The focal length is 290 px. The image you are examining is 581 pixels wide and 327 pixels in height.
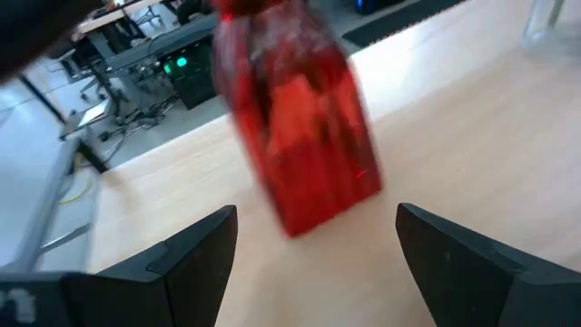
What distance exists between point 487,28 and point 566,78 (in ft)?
0.264

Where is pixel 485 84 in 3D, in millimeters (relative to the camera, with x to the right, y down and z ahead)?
(112, -47, 169)

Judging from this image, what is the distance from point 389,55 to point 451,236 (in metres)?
0.185

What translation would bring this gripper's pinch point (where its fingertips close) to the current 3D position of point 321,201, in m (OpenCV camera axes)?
(0.002, -0.005, 0.013)

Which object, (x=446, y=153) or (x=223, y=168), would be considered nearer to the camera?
(x=446, y=153)

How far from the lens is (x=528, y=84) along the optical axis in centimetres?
15.9

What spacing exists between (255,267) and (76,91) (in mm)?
3799

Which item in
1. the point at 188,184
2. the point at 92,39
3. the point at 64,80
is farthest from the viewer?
the point at 64,80

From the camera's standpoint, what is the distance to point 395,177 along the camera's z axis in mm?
139

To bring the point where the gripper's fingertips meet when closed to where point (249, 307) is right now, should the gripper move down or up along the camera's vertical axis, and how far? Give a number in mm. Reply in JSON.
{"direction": "down", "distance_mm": 36}

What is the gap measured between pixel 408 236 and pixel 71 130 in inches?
132.72

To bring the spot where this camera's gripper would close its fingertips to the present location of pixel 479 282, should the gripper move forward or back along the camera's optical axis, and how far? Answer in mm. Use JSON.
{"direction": "back", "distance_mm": 44}

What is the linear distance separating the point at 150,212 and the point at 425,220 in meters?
0.148

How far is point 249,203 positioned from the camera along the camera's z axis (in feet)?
0.505

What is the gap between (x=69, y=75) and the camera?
2.936 m

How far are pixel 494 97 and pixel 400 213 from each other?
0.106 meters

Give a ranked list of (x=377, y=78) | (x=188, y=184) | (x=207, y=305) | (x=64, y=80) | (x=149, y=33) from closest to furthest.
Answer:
1. (x=207, y=305)
2. (x=188, y=184)
3. (x=377, y=78)
4. (x=149, y=33)
5. (x=64, y=80)

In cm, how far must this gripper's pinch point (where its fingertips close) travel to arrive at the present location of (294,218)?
1.7

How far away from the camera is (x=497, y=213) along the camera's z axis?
0.369 feet

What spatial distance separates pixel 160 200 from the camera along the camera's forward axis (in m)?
0.175

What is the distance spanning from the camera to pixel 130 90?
269.4 centimetres

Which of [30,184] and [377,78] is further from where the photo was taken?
[30,184]

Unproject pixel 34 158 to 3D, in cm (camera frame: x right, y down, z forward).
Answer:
(-233.7, -7.0, 263.0)

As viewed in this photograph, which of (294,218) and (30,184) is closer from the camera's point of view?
(294,218)

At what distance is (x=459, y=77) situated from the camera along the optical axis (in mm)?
181

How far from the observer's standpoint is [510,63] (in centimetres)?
17.7

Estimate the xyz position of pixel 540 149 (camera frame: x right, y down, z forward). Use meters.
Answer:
(0.109, -0.007, 0.128)
